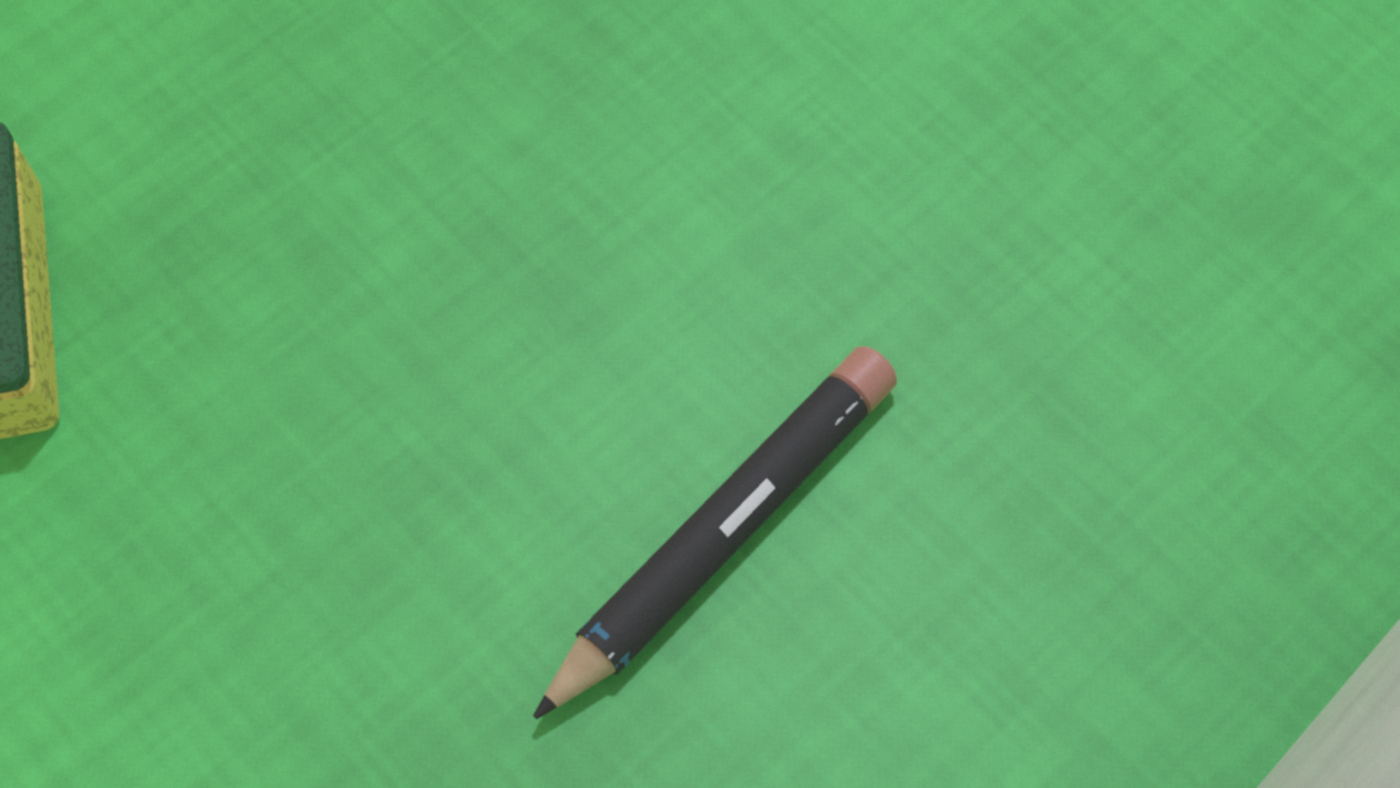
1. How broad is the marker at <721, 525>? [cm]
Somewhere near 1.2 centimetres.
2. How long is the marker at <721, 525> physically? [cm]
I make the marker at <721, 525> about 10.8 centimetres.
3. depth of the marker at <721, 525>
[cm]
Depth: 39.8 centimetres.
